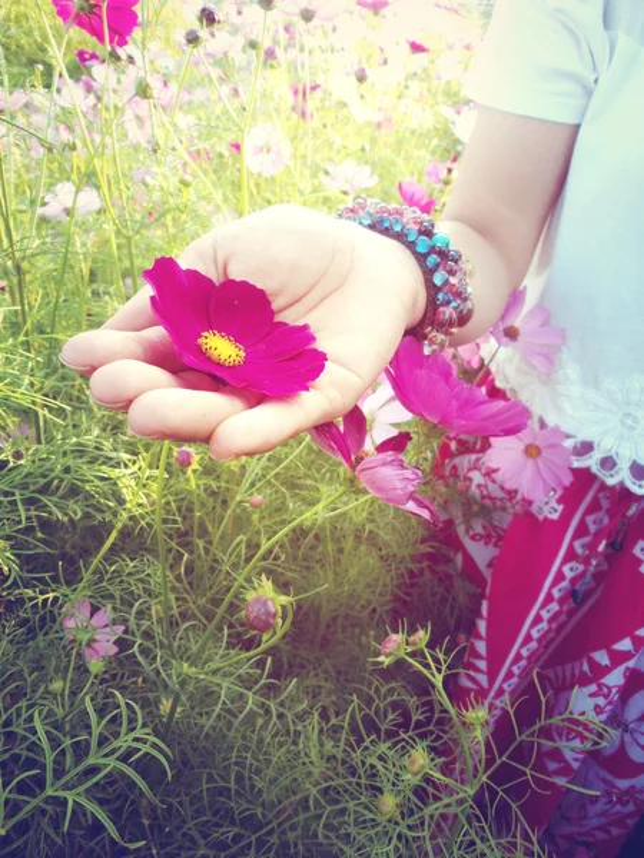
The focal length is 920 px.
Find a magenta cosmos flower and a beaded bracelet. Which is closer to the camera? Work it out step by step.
Magenta cosmos flower: pixel (232, 331), depth ≈ 37.0 cm
Beaded bracelet: pixel (431, 263), depth ≈ 43.8 cm
Compare the depths: 37.0 < 43.8
Answer: magenta cosmos flower
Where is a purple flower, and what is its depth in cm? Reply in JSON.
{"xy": [450, 395], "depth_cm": 36.9}
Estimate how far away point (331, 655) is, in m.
0.512
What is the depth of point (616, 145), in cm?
42.8
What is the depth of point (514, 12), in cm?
45.0
